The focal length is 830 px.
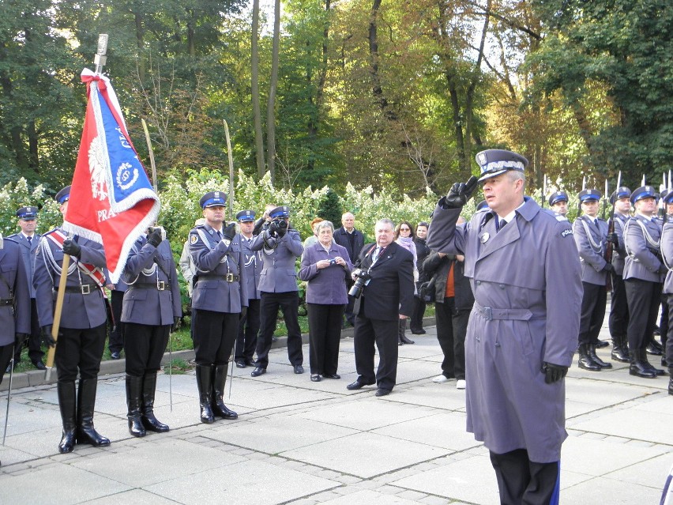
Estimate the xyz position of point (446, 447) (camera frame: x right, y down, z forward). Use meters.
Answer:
(0.89, 1.58, 6.70)

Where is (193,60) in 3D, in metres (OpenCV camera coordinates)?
(-5.45, -7.34, 31.61)

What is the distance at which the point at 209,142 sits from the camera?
3142 centimetres

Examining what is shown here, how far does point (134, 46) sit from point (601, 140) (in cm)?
1753

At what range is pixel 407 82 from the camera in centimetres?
3678

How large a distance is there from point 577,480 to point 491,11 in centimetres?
3264

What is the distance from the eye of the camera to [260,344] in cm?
1058

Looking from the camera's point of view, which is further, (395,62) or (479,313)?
(395,62)

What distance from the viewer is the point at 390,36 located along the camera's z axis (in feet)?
129

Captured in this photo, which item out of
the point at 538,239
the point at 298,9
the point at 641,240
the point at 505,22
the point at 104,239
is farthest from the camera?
the point at 298,9

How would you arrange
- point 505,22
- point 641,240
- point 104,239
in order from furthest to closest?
1. point 505,22
2. point 641,240
3. point 104,239

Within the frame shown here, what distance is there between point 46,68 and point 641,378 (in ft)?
74.2

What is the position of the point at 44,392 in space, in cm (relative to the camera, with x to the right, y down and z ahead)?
(-331, 159, 938)

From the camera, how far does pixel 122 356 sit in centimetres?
1112

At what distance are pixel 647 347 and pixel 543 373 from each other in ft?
26.2

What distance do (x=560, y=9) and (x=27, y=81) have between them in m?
19.4

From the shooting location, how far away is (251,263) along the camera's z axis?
37.6 feet

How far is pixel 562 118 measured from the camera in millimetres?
38250

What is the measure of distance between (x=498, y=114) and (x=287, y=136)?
9823 millimetres

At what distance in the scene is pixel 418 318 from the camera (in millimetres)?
14453

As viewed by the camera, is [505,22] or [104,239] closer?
[104,239]

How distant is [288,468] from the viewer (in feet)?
20.2

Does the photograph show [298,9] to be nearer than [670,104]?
No
